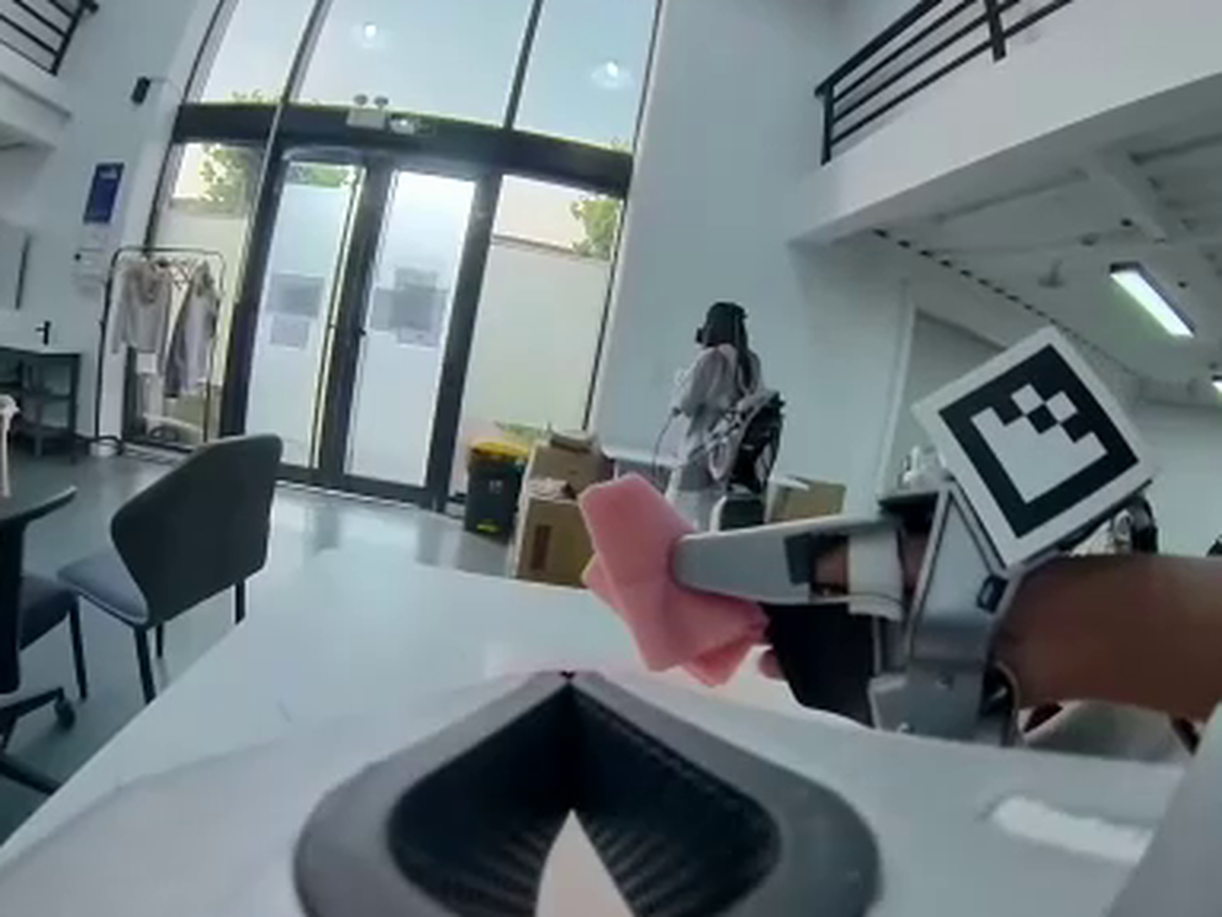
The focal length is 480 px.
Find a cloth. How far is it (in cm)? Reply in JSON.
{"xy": [660, 571], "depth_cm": 21.9}
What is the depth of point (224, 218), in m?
2.807
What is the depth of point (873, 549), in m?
0.156
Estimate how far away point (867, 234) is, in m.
3.018
